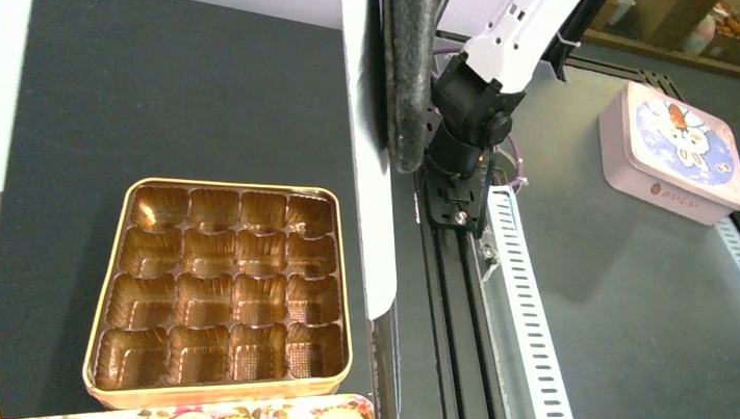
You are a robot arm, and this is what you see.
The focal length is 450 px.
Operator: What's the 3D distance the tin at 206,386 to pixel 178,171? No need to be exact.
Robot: 241 mm
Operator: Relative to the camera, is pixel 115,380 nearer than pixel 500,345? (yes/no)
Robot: yes
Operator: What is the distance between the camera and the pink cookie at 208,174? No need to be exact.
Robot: not visible
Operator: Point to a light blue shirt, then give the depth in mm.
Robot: not found
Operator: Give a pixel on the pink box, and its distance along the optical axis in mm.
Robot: 674,147, 622 mm
